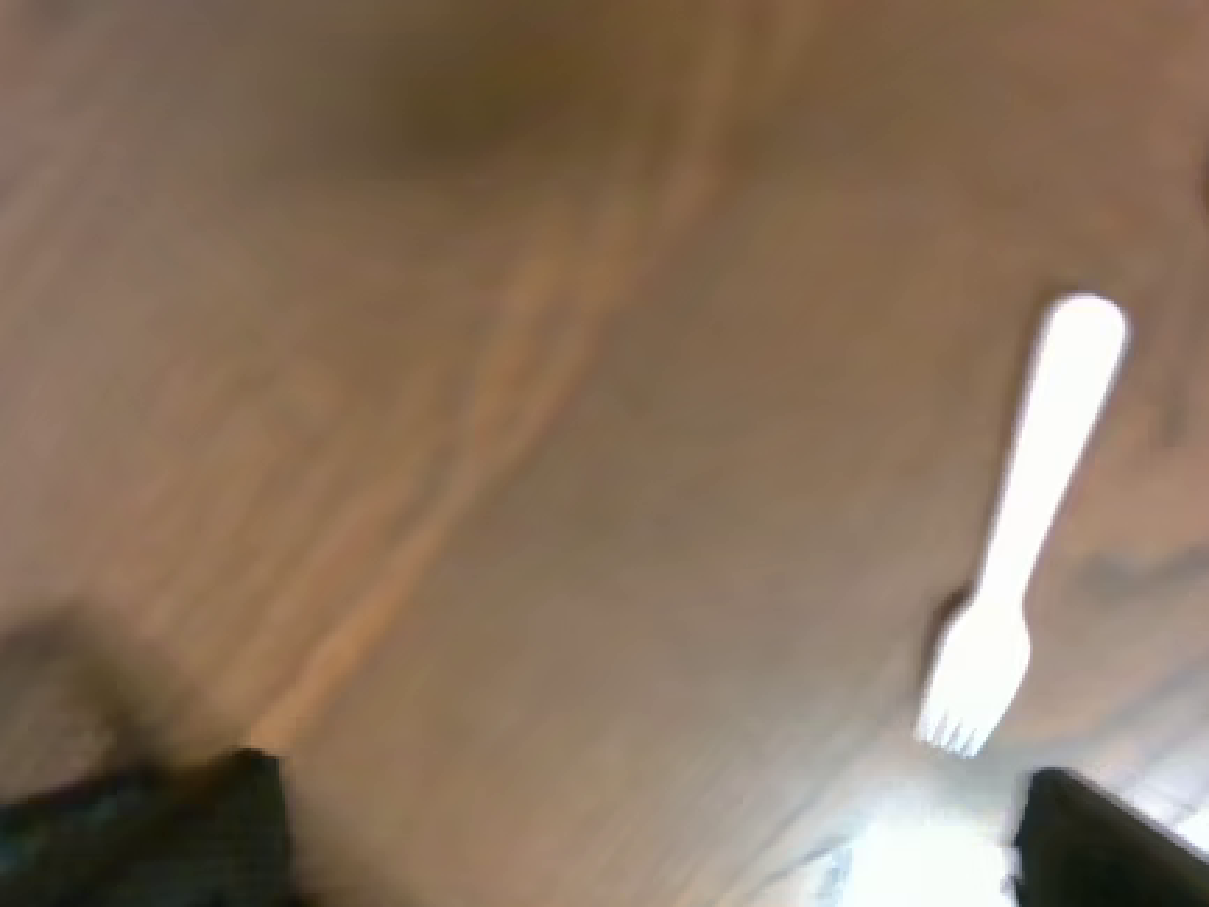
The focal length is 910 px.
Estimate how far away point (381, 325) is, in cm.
34.5
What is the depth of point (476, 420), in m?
0.339
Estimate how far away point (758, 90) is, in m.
0.313
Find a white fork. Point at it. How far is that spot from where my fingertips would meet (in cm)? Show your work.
Where the fingertips would meet: at (643, 831), depth: about 9.5 cm
White fork: at (984, 640), depth: about 30.8 cm
Forward = object depth - fingertip depth = 30.8 - 9.5 = 21.3 cm
Right of the fingertips: about 11.6 cm
Down from the fingertips: about 1.4 cm
Total distance = sqrt(forward^2 + right^2 + down^2) = sqrt(21.3^2 + 11.6^2 + 1.4^2) = 24.3 cm
